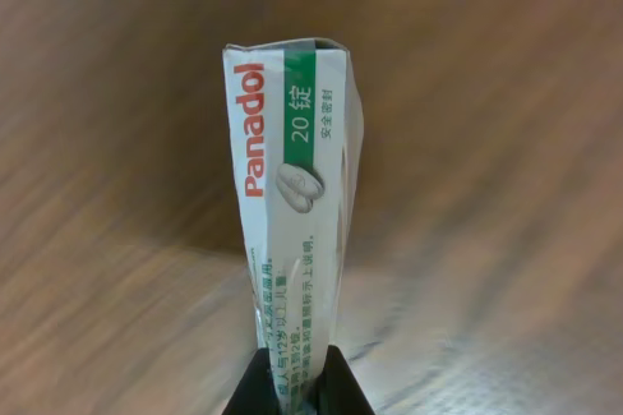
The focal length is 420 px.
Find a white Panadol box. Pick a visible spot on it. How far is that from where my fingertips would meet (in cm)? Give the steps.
Where the fingertips would meet: at (297, 380), depth ≈ 9.5 cm
White Panadol box: at (292, 96), depth ≈ 6.8 cm
Forward = object depth - fingertip depth = 6.8 - 9.5 = -2.7 cm
Right of the fingertips ≈ -0.1 cm
Down from the fingertips ≈ -5.6 cm
Straight-line distance = √(forward² + right² + down²) = √((-2.7)² + (-0.1)² + (-5.6)²) = 6.2 cm
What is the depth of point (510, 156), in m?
0.120
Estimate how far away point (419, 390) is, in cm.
13.3
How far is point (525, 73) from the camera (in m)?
0.116
